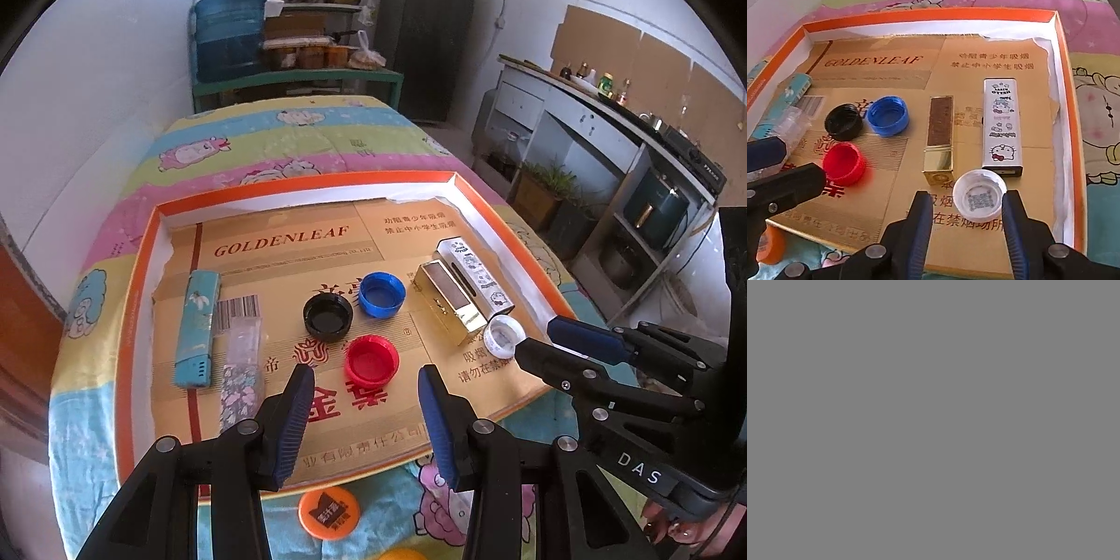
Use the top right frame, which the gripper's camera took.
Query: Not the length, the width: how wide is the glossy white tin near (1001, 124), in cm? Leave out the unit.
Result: 2.5
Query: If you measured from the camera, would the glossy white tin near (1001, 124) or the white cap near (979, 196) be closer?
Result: white cap
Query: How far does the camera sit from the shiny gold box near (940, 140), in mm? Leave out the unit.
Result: 170
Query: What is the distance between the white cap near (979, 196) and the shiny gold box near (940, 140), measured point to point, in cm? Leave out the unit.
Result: 4.2
